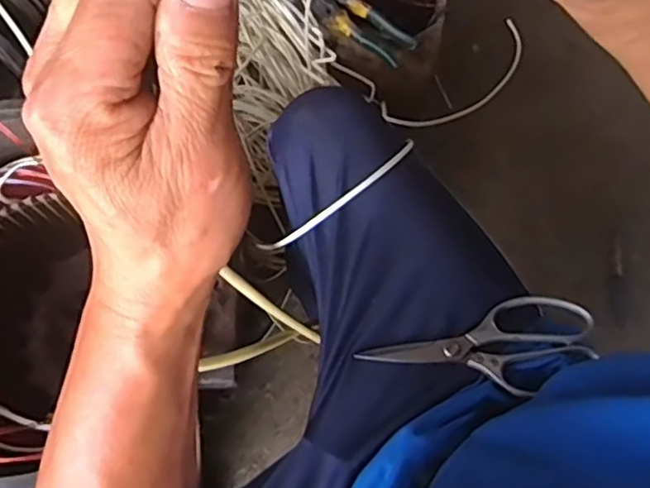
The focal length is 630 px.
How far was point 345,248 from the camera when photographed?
572 millimetres

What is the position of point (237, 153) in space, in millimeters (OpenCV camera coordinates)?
(-28, -29, 200)

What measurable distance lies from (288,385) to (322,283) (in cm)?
42.0

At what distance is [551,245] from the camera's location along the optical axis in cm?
103.3

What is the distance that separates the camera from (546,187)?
3.377 feet

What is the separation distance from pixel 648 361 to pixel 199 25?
356mm

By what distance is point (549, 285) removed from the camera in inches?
40.66

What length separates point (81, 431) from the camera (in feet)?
0.79

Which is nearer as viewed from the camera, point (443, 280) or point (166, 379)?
point (166, 379)

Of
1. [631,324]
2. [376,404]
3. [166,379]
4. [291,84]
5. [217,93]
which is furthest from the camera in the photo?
[631,324]

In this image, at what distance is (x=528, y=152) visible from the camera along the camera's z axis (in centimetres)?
102.4

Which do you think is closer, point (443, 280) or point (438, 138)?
point (443, 280)

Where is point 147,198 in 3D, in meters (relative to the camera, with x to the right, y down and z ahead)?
(-0.054, -0.014, 0.193)

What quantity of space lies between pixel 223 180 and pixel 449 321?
397 mm

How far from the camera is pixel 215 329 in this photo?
0.56 metres

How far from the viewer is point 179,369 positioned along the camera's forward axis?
0.832ft

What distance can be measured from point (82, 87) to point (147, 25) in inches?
1.01

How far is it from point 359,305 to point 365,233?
0.213ft

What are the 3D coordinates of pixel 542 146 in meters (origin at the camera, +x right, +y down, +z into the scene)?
(0.347, -0.155, 1.014)

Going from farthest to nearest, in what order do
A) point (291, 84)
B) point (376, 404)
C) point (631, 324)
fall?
point (631, 324), point (291, 84), point (376, 404)

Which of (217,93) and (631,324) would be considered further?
(631,324)

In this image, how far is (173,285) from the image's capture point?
0.22 metres
